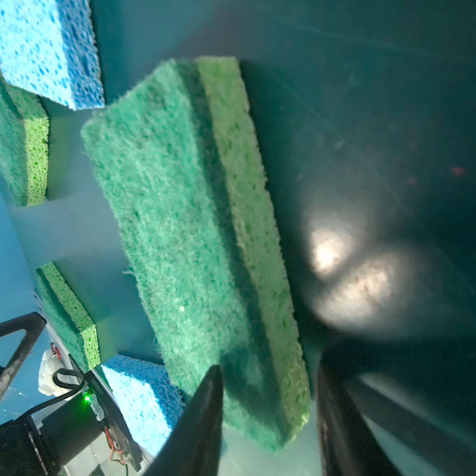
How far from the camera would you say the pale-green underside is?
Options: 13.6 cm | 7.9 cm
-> 7.9 cm
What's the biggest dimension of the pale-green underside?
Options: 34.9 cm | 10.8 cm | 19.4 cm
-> 10.8 cm
